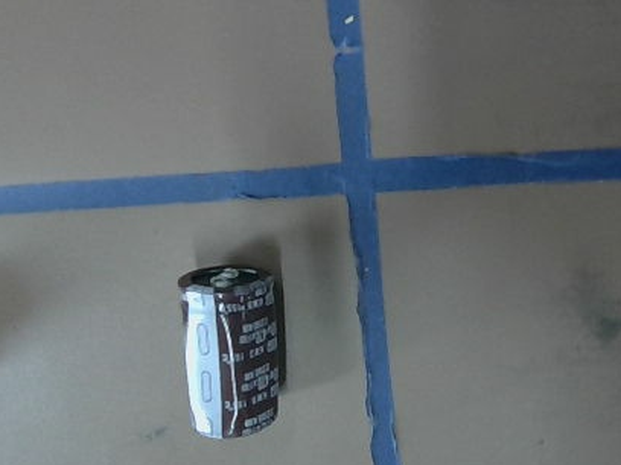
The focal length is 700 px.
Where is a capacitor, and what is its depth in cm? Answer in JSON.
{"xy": [233, 339], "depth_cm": 21.8}
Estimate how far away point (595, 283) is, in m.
0.230
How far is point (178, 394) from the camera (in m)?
0.257
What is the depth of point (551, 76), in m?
0.214
